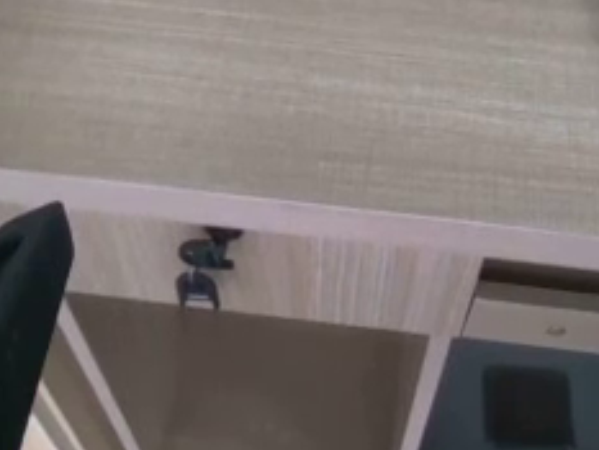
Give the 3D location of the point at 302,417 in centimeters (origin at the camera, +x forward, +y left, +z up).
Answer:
(95.3, -0.3, -21.8)

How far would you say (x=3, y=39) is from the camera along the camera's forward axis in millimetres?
471

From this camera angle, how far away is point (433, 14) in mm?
492

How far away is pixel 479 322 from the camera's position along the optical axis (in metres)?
0.515

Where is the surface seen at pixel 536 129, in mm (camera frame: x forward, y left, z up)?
(442, -123, 49)

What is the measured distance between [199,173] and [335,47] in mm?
115

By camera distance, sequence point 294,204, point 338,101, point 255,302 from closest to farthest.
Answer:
point 294,204 → point 338,101 → point 255,302

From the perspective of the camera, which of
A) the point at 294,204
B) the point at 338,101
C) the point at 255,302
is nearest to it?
the point at 294,204

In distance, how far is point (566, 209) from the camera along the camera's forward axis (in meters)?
0.412

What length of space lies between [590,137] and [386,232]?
4.75 inches

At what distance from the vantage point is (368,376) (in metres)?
0.981

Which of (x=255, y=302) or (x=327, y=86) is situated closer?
(x=327, y=86)

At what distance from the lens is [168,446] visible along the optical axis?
36.71 inches

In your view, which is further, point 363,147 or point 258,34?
point 258,34

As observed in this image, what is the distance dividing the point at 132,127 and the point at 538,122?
210mm

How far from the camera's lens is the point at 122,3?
491 mm

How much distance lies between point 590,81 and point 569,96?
1.8cm

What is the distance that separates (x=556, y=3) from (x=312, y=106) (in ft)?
0.553

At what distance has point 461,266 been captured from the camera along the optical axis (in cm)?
46.2

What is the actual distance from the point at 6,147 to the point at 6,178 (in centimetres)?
1.6

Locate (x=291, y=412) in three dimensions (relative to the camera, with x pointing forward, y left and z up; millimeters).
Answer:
(956, 8, -213)

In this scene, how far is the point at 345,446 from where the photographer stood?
93.8 cm

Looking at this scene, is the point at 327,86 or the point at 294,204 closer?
the point at 294,204
